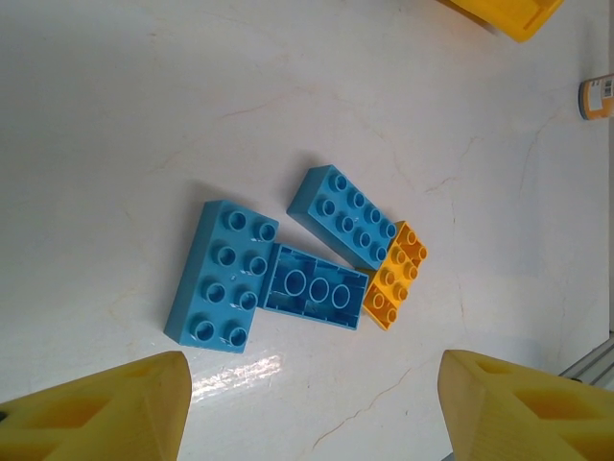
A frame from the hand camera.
<question>So which is further, point (548, 23) or point (342, 240)? Use a full sentence.</question>
<answer>Of point (548, 23) and point (342, 240), the one with the larger depth is point (548, 23).</answer>
<question>Find a long light blue brick and give the pixel.</question>
<answer>(343, 216)</answer>
<question>Point (227, 141) or point (174, 426), which one's closer? Use a full sentence.</question>
<answer>Between point (174, 426) and point (227, 141), the lens is nearest to point (174, 426).</answer>
<question>Where in the image do you see the table, and how far from the camera (in inches)?</question>
<answer>(115, 115), 6.1 inches</answer>
<question>In terms of distance to the camera, which is greater: the small yellow-orange brick seen at (395, 276) or point (545, 53)? Use a full sentence.</question>
<answer>From the camera's viewpoint, the farther of the small yellow-orange brick seen at (395, 276) and point (545, 53) is point (545, 53).</answer>
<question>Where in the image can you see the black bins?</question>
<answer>I'd need a view that shows the black bins, and this one doesn't.</answer>
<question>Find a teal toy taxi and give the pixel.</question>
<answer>No teal toy taxi in view, so I can't say.</answer>
<question>Camera-to-overturned light blue brick seen at (314, 286) range? Use a full sentence.</question>
<answer>The overturned light blue brick seen at (314, 286) sits 7.9 inches from the camera.</answer>
